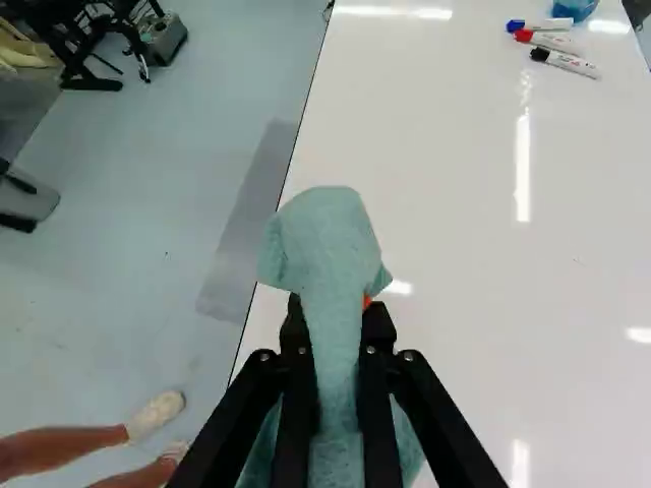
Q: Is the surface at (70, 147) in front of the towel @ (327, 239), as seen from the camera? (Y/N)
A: N
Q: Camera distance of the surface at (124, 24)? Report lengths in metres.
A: approximately 1.436 metres
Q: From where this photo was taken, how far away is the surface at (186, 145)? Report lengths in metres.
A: approximately 1.456 metres
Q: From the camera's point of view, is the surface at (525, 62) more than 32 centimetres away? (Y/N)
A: Y
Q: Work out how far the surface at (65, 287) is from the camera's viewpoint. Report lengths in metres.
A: approximately 1.238 metres
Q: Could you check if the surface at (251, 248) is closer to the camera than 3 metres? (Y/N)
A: Y
